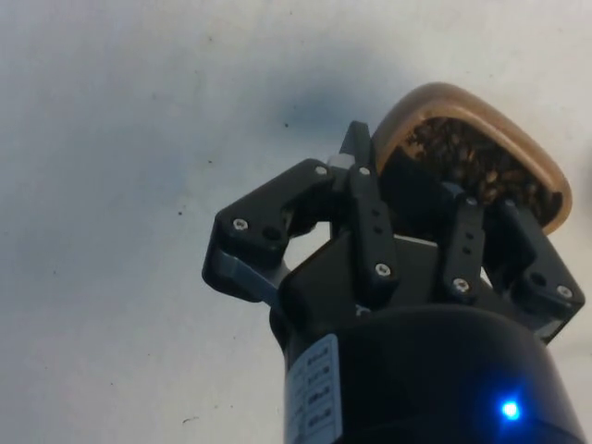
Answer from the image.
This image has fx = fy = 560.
How much farther from the camera is the spot at pixel (269, 384) than the spot at pixel (24, 103)? Answer in a sentence. -> How much farther the spot at pixel (269, 384) is than the spot at pixel (24, 103) from the camera: 15.3 cm.
How much farther from the camera is the spot at pixel (89, 427) than the spot at pixel (179, 154)? Answer in a sentence. -> How much farther the spot at pixel (89, 427) is than the spot at pixel (179, 154) from the camera: 15.5 cm.
How much farther from the camera is the spot at pixel (23, 321) than the spot at pixel (264, 75)? Answer in a sentence. -> How much farther the spot at pixel (23, 321) is than the spot at pixel (264, 75) from the camera: 10.4 cm.
